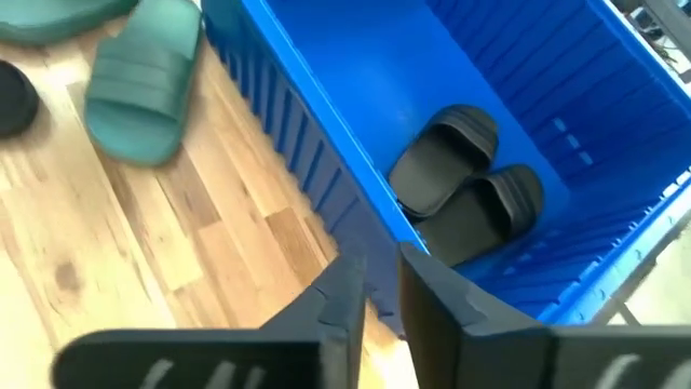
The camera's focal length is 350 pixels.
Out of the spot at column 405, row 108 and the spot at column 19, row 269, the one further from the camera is the spot at column 405, row 108.
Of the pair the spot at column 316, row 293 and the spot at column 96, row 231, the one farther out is the spot at column 96, row 231.
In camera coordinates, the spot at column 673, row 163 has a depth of forty-one centimetres.
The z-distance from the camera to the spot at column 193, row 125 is forty-four centimetres.
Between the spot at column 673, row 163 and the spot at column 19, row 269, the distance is seventy-one centimetres.
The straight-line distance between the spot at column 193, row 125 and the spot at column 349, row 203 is twenty-five centimetres.
